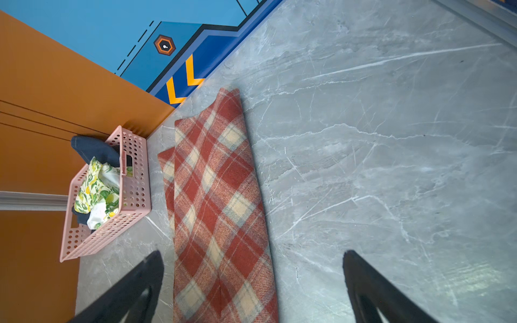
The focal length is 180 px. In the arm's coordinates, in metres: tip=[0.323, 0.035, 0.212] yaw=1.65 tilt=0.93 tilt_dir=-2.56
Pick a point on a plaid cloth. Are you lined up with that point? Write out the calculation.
Plaid cloth: pixel (225, 290)
Going straight down, the gripper lands at: (327, 233)
Gap right in the picture ≈ -0.168 m
Gap up in the picture ≈ -0.087 m
Picture right, in the arm's axes = (cos(yaw), sin(yaw)) = (cos(1.65), sin(1.65)) = (-0.079, 0.997)
Picture up, in the arm's axes = (-sin(yaw), cos(yaw)) = (-0.997, -0.079)
Move = gap right × picture right + gap up × picture up = -0.168 × (-0.079, 0.997) + (-0.087) × (-0.997, -0.079) = (0.100, -0.161) m
New position = tip + move = (0.323, 0.035) + (0.100, -0.161) = (0.423, -0.126) m
Length of the move = √(0.100² + (-0.161)²) = 0.190 m
Lined up (within 0.02 m)? 0.190 ≥ 0.02, so no
